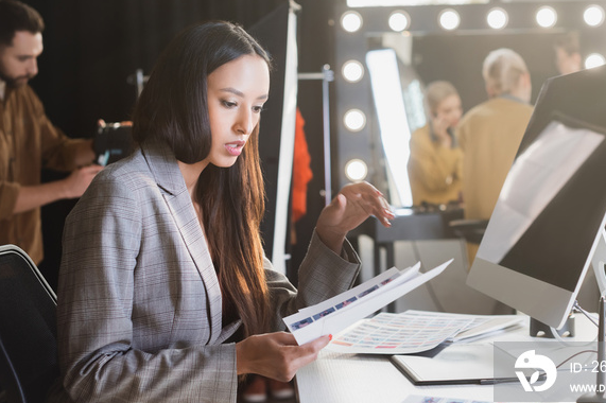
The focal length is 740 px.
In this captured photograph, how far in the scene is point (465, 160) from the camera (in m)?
3.16

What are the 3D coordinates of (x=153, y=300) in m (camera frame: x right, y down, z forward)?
(-0.21, 0.14, 1.04)

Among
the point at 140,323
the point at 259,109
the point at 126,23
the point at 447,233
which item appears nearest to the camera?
the point at 140,323

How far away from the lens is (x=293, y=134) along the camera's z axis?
8.68ft

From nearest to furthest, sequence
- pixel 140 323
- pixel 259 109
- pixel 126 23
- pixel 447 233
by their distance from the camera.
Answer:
pixel 140 323
pixel 259 109
pixel 447 233
pixel 126 23

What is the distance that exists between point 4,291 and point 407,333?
2.06ft

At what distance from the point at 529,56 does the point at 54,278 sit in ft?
8.02

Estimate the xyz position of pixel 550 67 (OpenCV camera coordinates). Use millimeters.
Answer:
(1109, -602, 3296)

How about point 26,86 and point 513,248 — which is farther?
point 26,86

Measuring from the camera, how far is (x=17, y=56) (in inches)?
112

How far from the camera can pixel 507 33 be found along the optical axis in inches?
129

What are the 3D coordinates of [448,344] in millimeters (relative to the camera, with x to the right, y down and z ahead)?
(228, 224, 1148)

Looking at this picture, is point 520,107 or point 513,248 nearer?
point 513,248

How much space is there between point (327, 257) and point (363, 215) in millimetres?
99

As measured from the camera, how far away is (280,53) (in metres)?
2.53

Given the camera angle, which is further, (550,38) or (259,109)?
(550,38)

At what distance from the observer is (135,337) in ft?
3.41

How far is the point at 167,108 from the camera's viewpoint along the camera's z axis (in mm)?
1172

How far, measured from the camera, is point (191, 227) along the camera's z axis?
1122 millimetres

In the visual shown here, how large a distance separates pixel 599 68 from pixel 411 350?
1.59 ft

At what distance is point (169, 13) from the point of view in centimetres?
364

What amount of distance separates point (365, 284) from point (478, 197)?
211cm

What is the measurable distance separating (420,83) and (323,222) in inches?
85.0
